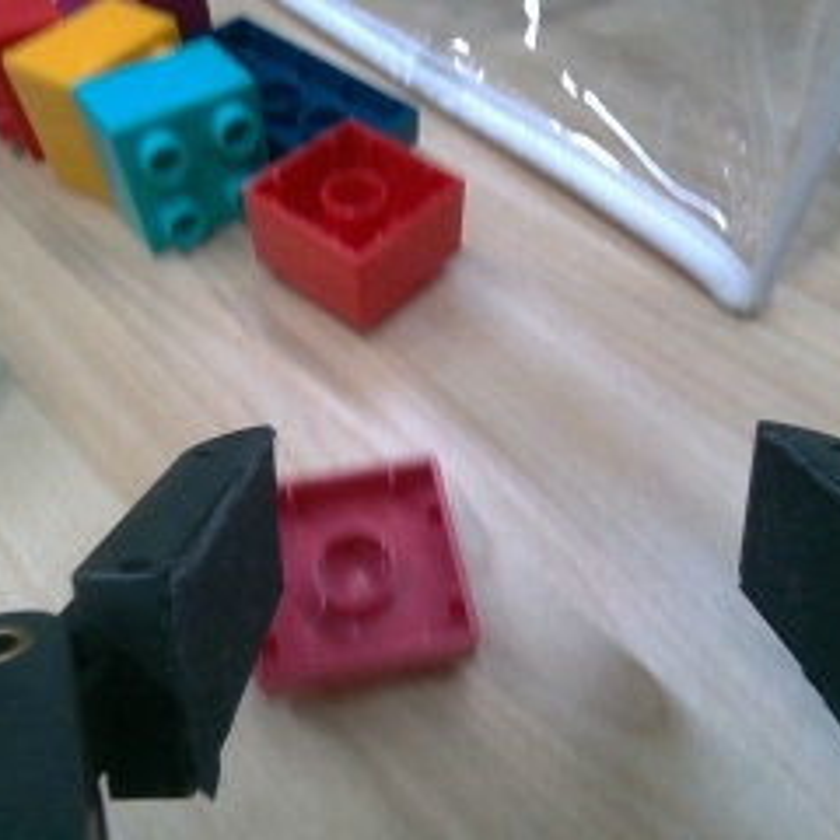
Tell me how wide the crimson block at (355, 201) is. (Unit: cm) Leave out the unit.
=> 3.8
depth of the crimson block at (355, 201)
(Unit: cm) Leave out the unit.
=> 15.5
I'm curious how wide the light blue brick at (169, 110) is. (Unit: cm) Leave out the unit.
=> 3.4
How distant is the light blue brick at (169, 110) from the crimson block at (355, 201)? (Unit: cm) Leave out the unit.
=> 4.0
